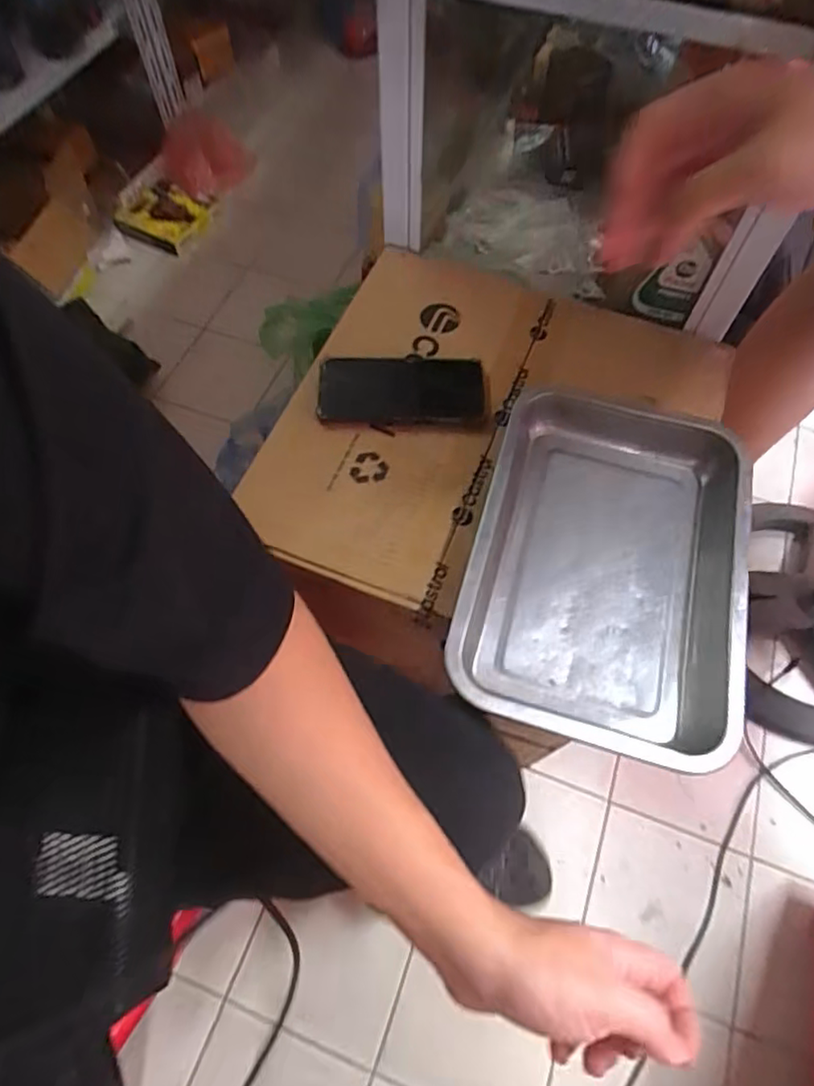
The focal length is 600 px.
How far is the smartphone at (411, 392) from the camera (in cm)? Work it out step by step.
Edges: (317, 393), (486, 391)
Physical size across the line of sight ≈ 16.5 cm
Size in the image = √((486 − 317)² + (393 − 391)²) = 169 px
Distance = focal length × physical size / size in the image = 600 × 16.5 / 169 = 58.6 cm
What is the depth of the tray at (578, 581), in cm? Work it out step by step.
Edges: (602, 401), (602, 750)
Physical size across the line of sight ≈ 28.5 cm
Size in the image = 750 − 401 = 349 px
Distance = focal length × physical size / size in the image = 600 × 28.5 / 349 = 49.0 cm
